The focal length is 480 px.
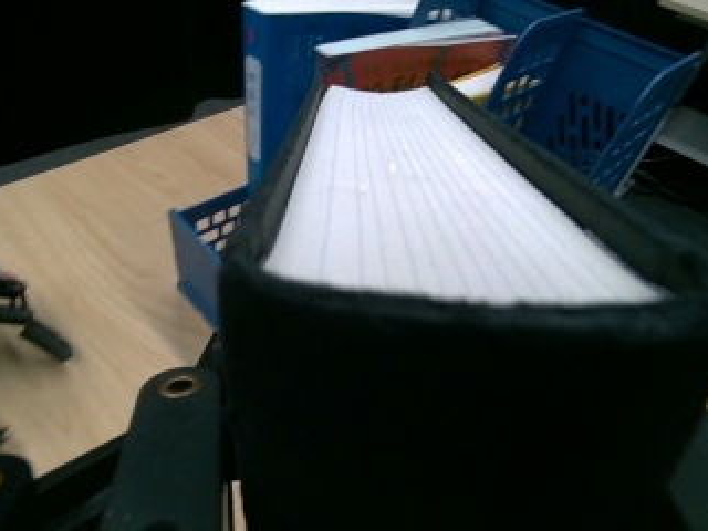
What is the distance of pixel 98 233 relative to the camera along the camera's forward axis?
0.496 metres

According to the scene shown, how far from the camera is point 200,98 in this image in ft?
5.137

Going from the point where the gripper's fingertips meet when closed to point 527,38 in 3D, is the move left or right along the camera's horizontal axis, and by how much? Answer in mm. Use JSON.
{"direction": "right", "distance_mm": 105}

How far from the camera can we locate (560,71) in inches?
14.75

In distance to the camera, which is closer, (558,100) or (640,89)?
(640,89)

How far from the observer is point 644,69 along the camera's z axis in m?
0.336

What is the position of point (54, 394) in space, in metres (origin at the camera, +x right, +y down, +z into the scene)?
(-0.235, 0.102, 0.369)

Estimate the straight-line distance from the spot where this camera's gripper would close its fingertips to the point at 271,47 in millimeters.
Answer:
291

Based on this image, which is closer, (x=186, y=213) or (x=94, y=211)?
(x=186, y=213)

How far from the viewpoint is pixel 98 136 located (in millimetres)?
1398

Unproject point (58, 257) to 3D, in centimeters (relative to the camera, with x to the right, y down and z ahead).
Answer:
(-29.3, -0.8, 46.7)

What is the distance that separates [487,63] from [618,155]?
0.416 ft

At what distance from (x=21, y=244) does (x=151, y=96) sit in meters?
1.135

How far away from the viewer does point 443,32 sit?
1.163ft

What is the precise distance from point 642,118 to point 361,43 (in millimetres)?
183

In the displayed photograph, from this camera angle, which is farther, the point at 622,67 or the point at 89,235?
the point at 89,235

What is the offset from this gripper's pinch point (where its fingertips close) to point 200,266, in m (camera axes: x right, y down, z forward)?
(-0.135, -0.006, 0.288)

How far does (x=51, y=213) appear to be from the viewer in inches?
19.97

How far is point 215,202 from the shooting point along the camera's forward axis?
1.407 feet

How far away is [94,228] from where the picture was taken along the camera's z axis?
1.641ft

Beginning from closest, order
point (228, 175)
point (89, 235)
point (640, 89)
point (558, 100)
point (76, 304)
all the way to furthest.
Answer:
point (640, 89)
point (558, 100)
point (76, 304)
point (89, 235)
point (228, 175)

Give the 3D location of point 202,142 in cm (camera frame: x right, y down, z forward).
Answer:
(-20.3, -16.5, 64.0)

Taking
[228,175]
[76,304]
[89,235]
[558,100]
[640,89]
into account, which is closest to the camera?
[640,89]

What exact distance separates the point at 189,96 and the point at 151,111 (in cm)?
13.3

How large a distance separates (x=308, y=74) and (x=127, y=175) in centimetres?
30.9

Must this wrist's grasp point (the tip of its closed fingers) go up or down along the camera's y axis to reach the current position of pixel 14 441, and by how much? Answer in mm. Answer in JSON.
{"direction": "down", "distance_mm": 121}

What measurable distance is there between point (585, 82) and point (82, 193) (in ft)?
1.688
